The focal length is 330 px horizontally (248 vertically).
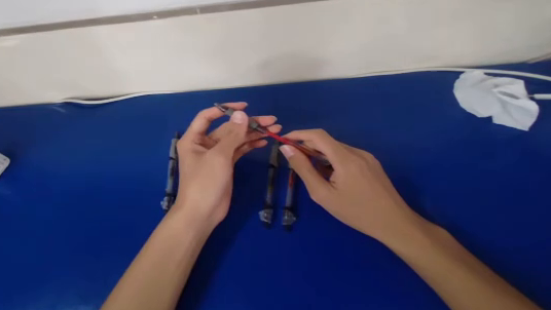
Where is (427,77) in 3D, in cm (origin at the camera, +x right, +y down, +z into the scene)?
(22.2, -15.3, 52.7)

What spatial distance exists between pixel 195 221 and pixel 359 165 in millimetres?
169

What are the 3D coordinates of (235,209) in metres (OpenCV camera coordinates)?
(-0.049, 0.079, 0.414)

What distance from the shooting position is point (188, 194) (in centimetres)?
33.8

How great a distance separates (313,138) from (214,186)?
12.1 cm

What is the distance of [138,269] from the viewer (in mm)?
330

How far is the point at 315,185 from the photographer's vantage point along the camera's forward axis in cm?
37.1

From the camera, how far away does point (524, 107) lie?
1.497ft

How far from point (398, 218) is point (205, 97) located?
0.32m

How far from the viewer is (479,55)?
0.52 meters

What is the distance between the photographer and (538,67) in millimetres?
567

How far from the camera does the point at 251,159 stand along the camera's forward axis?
1.453ft

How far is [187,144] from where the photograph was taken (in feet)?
1.20

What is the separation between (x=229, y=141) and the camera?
13.80 inches

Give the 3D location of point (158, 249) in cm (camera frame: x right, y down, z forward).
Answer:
(-11.0, 11.2, 33.5)
